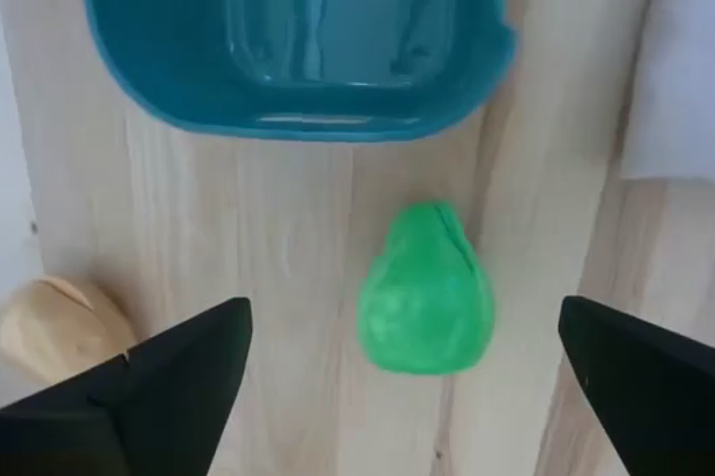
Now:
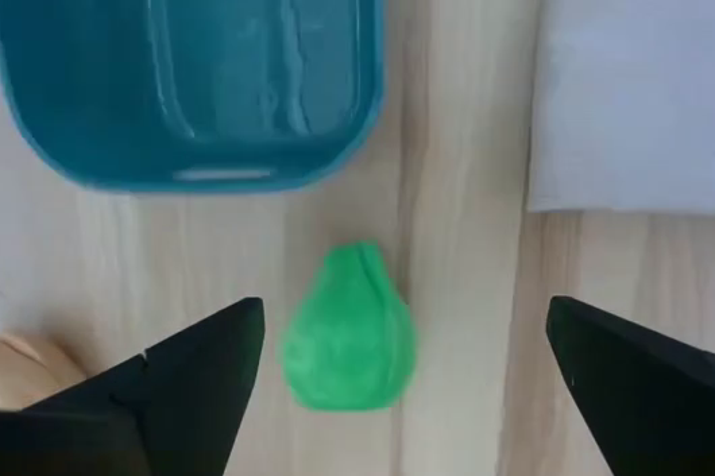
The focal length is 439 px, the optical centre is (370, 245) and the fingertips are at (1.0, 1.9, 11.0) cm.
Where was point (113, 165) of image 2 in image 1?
[194, 103]
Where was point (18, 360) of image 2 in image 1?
[69, 305]
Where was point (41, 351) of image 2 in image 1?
[89, 297]
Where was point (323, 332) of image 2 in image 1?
[403, 292]
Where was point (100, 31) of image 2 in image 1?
out of view
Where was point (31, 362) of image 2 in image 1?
[81, 307]
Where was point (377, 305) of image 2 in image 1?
[461, 269]
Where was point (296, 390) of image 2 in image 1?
[371, 351]
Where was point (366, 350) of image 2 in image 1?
[444, 314]
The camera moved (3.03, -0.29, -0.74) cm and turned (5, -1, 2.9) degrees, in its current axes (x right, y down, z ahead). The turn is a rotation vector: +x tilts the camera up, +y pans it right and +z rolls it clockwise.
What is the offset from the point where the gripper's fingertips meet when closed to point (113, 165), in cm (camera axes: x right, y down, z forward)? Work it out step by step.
Match in image 1: (194, 103)
Lens distortion: small
With the camera's turn undone = (194, 103) rotated by (-5, 1, -2.9) degrees = (201, 154)
Shift in x = 201 - 113 = 88 px
Pixels from centre = 201 - 370 = -169 px
Depth = (focal length * move right - pixels from centre * move ahead) / shift = (439 * 3.03 - (-169) * (-0.74)) / 88 = (1330.17 - 125.06) / 88 = 1205.11 / 88 = 13.7 cm
Right of the camera = (x - centre x) * depth / focal length = (113 - 370) * 13.7 / 439 = -8.0 cm
Down from the camera = (y - centre y) * depth / focal length = (165 - 245) * 13.7 / 439 = -2.5 cm
From the fingertips = (right, down, depth) - fingertips = (-8.0, -2.5, 13.7) - (1.0, 1.9, 11.0) = (-9.0, -4.4, 2.7) cm
If I closed now, would that point be between the fingertips? no
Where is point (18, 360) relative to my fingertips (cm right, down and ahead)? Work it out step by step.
Match in image 1: (69, 305)
Lens distortion: small
With the camera's turn undone = (69, 305) rotated by (-5, 1, -2.9) degrees = (79, 359)
Shift in x = 79 - 18 = 61 px
Pixels from centre = 79 - 370 = -291 px
Depth = (focal length * move right - pixels from centre * move ahead) / shift = (439 * 3.03 - (-291) * (-0.74)) / 61 = (1330.17 - 215.34) / 61 = 1114.83 / 61 = 18.3 cm
Right of the camera: about -14.9 cm
Down from the camera: about 4.9 cm
From the fingertips = (right, down, depth) - fingertips = (-14.9, 4.9, 18.3) - (1.0, 1.9, 11.0) = (-15.9, 3.0, 7.3) cm
If I closed now, would that point be between the fingertips? no
